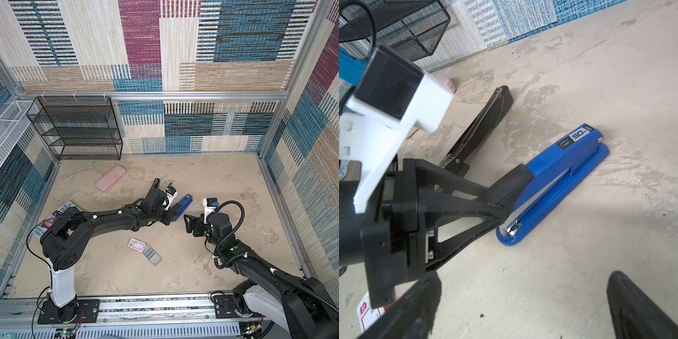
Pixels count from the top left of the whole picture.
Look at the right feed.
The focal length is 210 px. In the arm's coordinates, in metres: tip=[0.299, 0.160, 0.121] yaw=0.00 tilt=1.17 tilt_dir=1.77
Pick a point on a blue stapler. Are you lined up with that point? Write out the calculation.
Blue stapler: at (563, 176)
Going straight down, the gripper lands at: (576, 308)
Gap right in the picture: about 0.009 m, ignoring height (the point only appears left of the landing spot because of the viewpoint)
Gap up in the picture: about 0.113 m
Picture right, in the arm's axes = (cos(yaw), sin(yaw)) = (cos(0.00), sin(0.00)) = (1.000, 0.000)
Picture up, in the arm's axes = (-sin(yaw), cos(yaw)) = (0.000, 1.000)
Move = gap right * picture right + gap up * picture up = 0.009 * (1.000, 0.000) + 0.113 * (0.000, 1.000) = (0.009, 0.113) m
New position = tip + move = (0.299, 0.160) + (0.009, 0.113) = (0.308, 0.273) m
Distance to move = sqrt(0.009^2 + 0.113^2) = 0.113 m
Lined up (within 0.02 m)? 0.113 >= 0.02, so no
